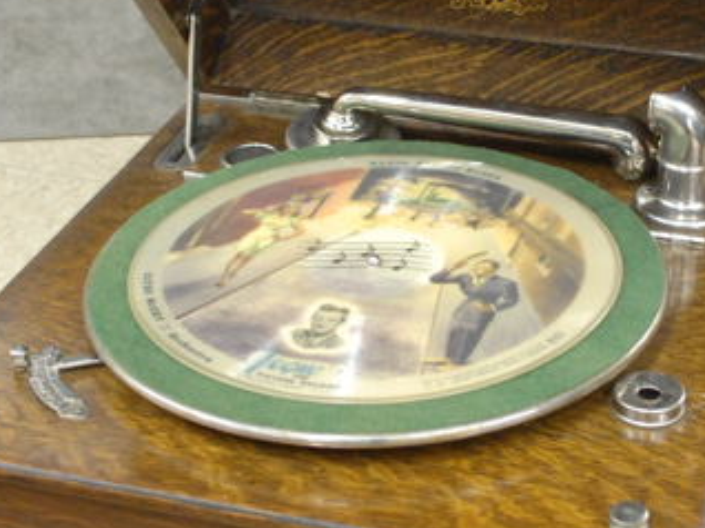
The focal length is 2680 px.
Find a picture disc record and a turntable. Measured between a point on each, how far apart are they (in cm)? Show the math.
Picture disc record: pixel (373, 293), depth ≈ 134.8 cm
Turntable: pixel (404, 207), depth ≈ 142.6 cm
Gap in the image plane ≈ 4.8 cm
Depth gap = 142.6 − 134.8 = 7.8 cm
Total distance = √(gap in the image plane² + depth gap²) = √(4.8² + 7.8²) = 9.2 cm
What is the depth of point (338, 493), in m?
1.254
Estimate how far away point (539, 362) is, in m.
1.286
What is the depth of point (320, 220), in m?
1.420
